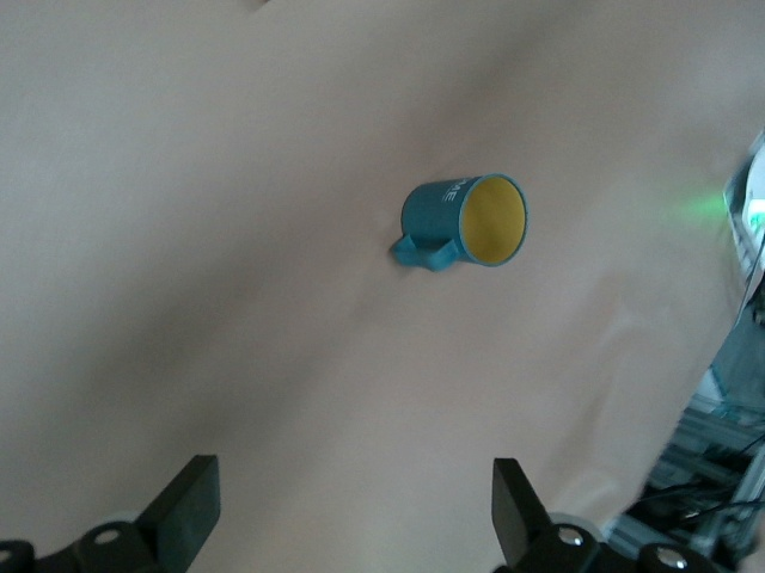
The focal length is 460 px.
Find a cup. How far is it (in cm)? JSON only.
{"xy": [456, 233], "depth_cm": 39.5}
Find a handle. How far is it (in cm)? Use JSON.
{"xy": [408, 253], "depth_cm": 44.4}
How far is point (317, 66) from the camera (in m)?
0.40
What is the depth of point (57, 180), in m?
0.32
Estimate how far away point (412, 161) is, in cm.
47.0
